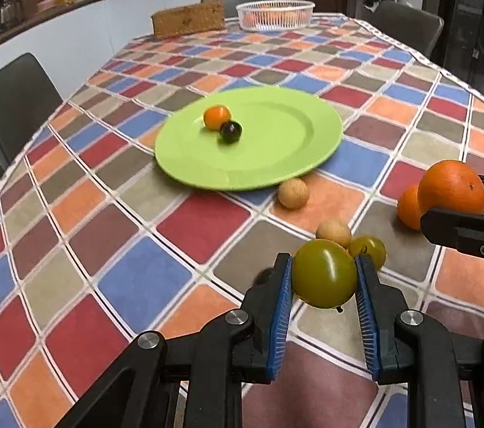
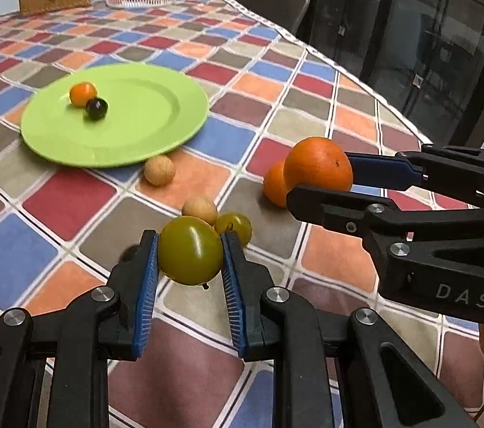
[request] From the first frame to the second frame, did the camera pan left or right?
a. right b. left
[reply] a
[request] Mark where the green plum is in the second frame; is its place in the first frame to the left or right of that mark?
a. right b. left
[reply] a
